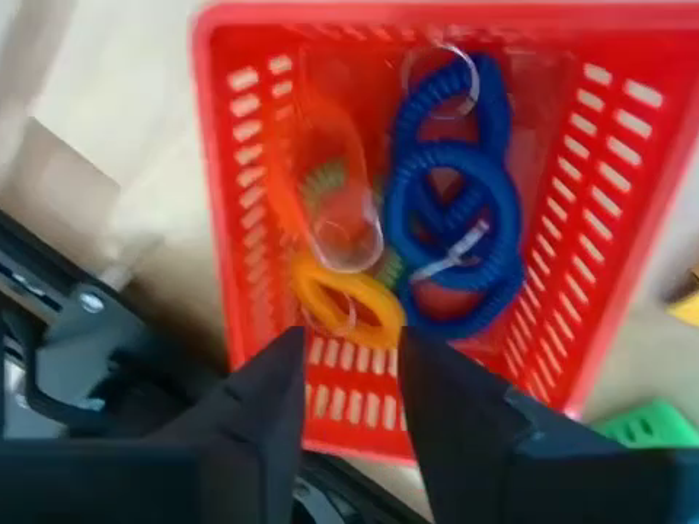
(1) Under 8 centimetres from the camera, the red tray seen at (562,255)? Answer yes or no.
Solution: no
